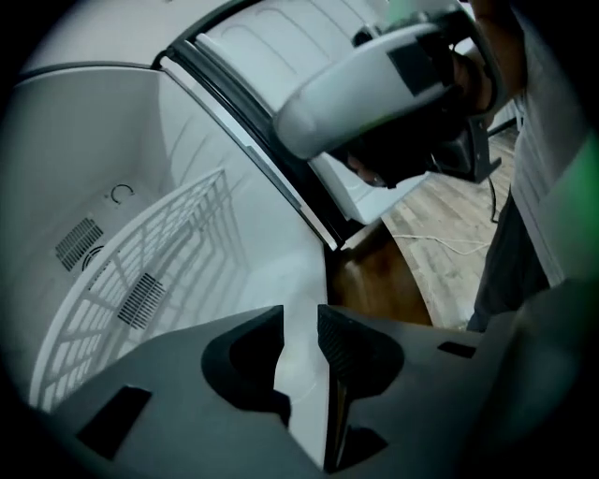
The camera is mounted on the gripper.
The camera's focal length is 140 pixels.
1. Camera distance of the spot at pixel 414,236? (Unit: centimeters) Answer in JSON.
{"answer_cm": 114.3}
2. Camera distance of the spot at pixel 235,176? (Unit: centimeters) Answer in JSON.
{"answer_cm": 20.5}
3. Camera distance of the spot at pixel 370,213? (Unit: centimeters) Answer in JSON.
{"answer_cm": 22.4}
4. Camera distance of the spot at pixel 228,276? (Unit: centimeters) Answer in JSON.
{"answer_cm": 31.4}
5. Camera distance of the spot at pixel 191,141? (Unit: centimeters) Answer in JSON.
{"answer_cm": 16.4}
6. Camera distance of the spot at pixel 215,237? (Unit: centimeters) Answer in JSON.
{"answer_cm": 28.9}
